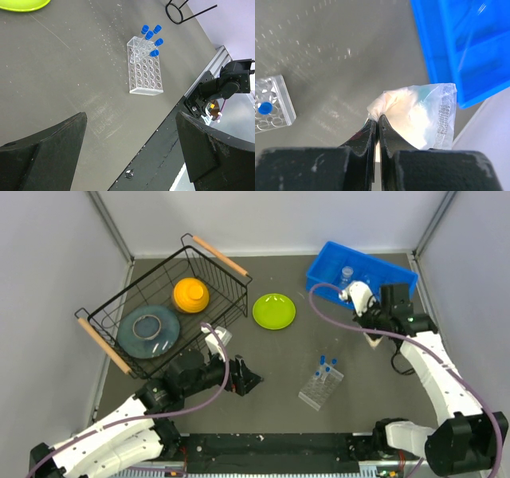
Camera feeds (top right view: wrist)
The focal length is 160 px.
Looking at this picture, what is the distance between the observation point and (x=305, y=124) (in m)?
0.277

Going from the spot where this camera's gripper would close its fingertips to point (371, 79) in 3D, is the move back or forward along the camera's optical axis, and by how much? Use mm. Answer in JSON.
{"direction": "forward", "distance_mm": 146}

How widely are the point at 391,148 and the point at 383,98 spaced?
0.081 m

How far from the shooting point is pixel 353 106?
0.971 feet

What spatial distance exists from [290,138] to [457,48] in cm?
37.5

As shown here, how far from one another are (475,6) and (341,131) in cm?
37.7

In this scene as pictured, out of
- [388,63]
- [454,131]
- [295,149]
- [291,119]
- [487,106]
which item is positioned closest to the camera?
[295,149]

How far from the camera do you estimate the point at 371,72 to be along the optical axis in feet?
0.960

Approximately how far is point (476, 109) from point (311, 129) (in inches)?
15.16

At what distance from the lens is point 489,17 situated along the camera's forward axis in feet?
1.115

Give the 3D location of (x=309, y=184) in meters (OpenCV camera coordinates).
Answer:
(-0.014, 0.017, 0.029)

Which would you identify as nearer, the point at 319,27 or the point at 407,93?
the point at 407,93

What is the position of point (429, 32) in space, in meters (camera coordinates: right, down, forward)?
(0.082, -0.113, 0.271)

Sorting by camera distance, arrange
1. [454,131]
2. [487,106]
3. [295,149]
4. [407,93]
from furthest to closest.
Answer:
[487,106] > [454,131] > [407,93] > [295,149]

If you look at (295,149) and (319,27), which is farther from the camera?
(319,27)

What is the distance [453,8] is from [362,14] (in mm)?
186

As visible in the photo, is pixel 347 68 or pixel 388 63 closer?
pixel 347 68

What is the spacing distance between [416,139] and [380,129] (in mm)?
71

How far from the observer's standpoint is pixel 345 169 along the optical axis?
0.102ft

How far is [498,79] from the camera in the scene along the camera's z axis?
12.01 inches

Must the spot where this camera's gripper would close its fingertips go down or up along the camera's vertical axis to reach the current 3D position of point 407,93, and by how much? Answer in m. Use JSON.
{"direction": "up", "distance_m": 0.023}

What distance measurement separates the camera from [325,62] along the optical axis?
265mm

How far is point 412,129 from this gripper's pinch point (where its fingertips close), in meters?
0.040

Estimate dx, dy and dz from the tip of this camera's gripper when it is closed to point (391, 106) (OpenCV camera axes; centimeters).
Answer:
(1.3, -1.0, 1.0)

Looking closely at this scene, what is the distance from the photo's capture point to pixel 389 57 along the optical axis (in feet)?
0.974

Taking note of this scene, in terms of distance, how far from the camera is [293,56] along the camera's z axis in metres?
0.248

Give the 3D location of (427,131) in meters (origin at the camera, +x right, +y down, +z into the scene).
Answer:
(0.048, 0.038, 0.167)
